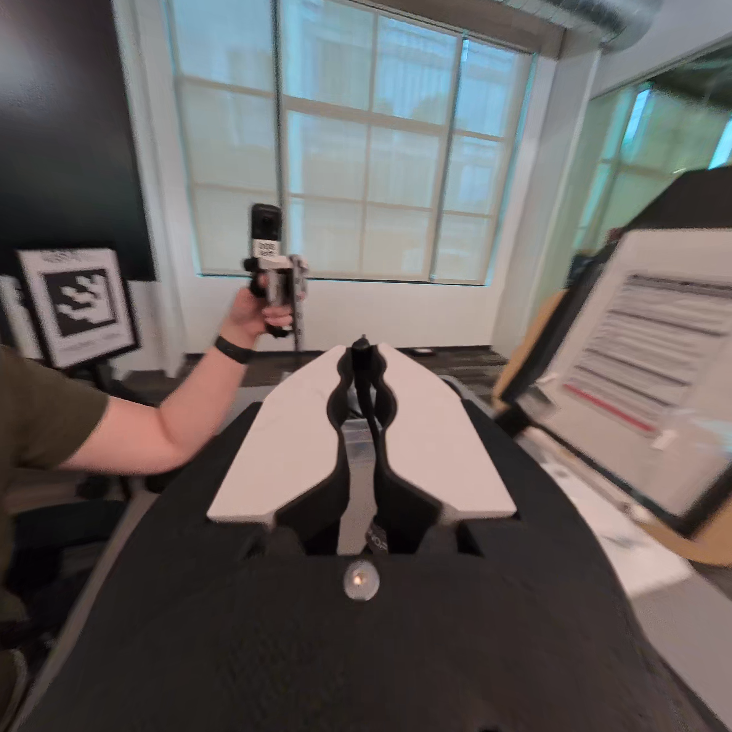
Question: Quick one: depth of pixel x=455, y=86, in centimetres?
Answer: 272.8 centimetres

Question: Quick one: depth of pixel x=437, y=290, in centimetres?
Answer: 332.3 centimetres

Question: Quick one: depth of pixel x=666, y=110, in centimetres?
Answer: 333.2 centimetres

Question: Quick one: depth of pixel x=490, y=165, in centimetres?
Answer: 307.2 centimetres

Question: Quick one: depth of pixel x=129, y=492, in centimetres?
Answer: 95.1 centimetres

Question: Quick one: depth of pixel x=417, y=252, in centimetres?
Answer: 318.8 centimetres

